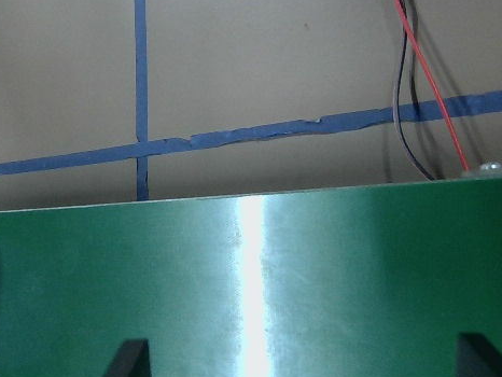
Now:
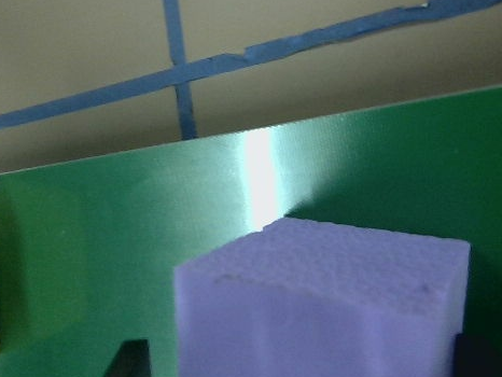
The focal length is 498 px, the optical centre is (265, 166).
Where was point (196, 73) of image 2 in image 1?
[153, 150]
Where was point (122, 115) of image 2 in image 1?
[93, 176]
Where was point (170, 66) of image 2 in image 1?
[135, 142]
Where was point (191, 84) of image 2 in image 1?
[148, 158]
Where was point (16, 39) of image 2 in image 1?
[21, 104]
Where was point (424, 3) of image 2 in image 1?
[318, 120]
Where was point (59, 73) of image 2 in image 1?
[50, 136]
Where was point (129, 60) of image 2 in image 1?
[105, 133]
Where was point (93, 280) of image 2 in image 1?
[40, 306]
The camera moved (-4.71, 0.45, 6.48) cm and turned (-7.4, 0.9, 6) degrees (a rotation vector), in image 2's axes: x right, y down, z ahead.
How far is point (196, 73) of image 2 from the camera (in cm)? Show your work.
Match in image 1: (153, 150)
Lens distortion: small
Without the rotation = (153, 150) rotated by (7.4, -0.9, -6) degrees = (139, 97)
Parallax in x = 139 − 196 = -57 px
Pixels from centre = 139 − 265 = -126 px
Depth = (focal length × move right − pixels from centre × move ahead) ÷ parallax = (498 × (-4.71) − (-126) × 6.48) ÷ (-57) = (-2345.58 − (-816.48)) ÷ (-57) = -1529.1 ÷ (-57) = 26.8 cm
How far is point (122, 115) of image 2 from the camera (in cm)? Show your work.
Match in image 1: (93, 176)
Lens distortion: small
Without the rotation = (93, 176) rotated by (7.4, -0.9, -6) degrees = (82, 130)
Parallax in x = 82 − 122 = -40 px
Pixels from centre = 82 − 265 = -183 px
Depth = (focal length × move right − pixels from centre × move ahead) ÷ parallax = (498 × (-4.71) − (-183) × 6.48) ÷ (-40) = (-2345.58 − (-1185.84)) ÷ (-40) = -1159.74 ÷ (-40) = 29.0 cm
